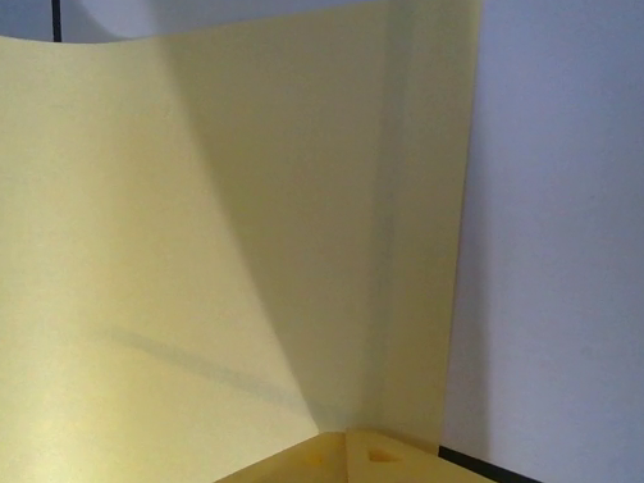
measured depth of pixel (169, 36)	110 mm.
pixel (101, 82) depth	125 mm.
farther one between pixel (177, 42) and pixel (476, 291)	Pixel (177, 42).
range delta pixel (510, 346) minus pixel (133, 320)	-53 mm.
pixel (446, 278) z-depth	79 mm.
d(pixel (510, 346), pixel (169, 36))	92 mm.
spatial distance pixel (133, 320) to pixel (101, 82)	59 mm.
